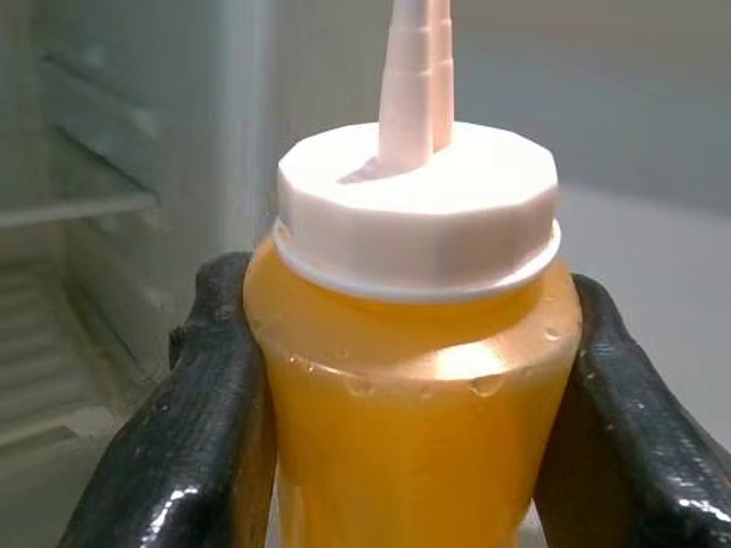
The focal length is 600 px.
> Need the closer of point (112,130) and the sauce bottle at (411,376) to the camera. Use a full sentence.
When point (112,130) and the sauce bottle at (411,376) are compared by distance to the camera, the closer is the sauce bottle at (411,376).
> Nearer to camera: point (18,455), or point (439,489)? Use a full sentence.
Checking point (18,455) against point (439,489), the one with less depth is point (439,489).
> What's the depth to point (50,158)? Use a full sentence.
The estimated depth of point (50,158) from the camera is 54.5 centimeters.
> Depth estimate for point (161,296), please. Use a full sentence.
The distance from the camera to point (161,296) is 41.5 centimeters.
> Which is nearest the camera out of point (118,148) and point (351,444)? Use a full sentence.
When point (118,148) and point (351,444) are compared by distance to the camera, the closer is point (351,444).
